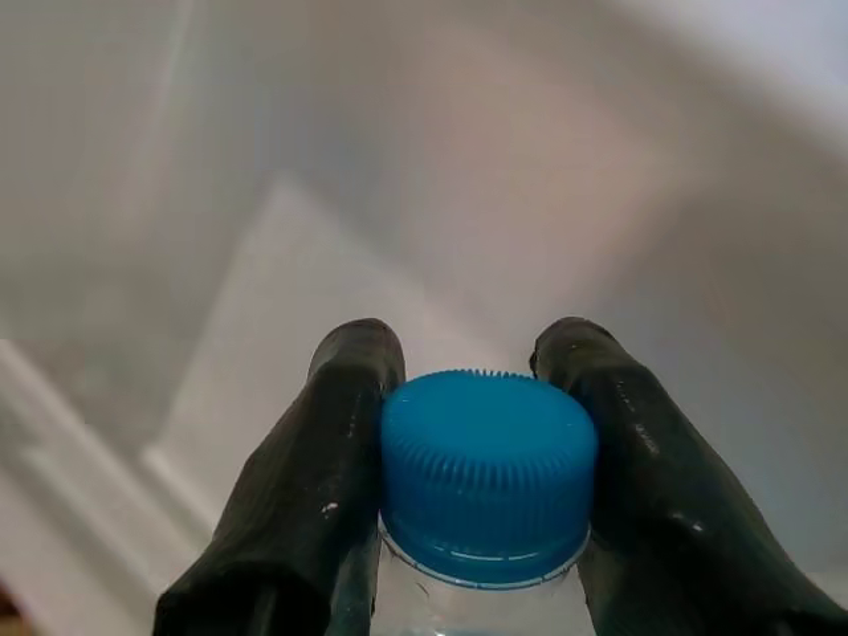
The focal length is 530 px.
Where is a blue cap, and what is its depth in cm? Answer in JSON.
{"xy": [490, 453], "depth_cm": 6.3}
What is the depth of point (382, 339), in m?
0.091
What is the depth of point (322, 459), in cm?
6.1
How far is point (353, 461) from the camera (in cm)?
6.2
